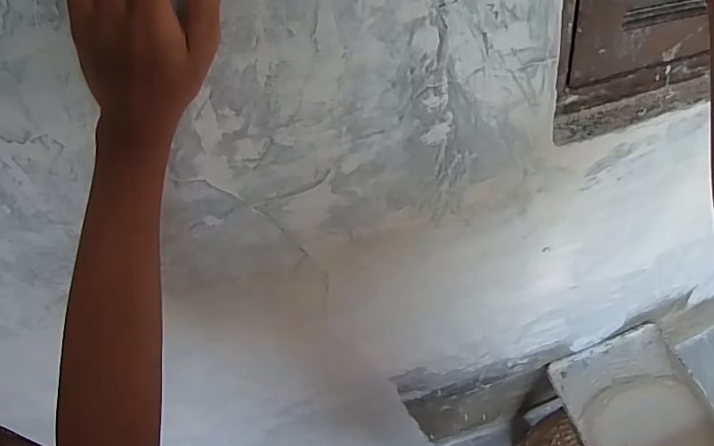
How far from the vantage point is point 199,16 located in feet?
0.925

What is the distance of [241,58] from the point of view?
34.4 centimetres

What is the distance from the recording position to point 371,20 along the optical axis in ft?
1.124

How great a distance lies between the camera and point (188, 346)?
63.3 cm

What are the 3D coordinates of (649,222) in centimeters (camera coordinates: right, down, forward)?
(39.7, 0.8, 67.5)

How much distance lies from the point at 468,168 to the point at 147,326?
0.990 feet

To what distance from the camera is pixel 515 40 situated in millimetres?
378

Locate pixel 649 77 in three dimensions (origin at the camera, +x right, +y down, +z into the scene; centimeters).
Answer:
(29.6, -14.4, 48.4)

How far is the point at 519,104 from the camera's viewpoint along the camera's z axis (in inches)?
17.10

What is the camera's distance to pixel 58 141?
356 mm

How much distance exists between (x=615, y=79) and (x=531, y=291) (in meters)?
0.362

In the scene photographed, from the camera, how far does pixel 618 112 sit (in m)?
0.497

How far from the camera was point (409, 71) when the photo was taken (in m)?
0.381

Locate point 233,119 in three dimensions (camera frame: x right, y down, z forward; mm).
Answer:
(-90, -71, 382)
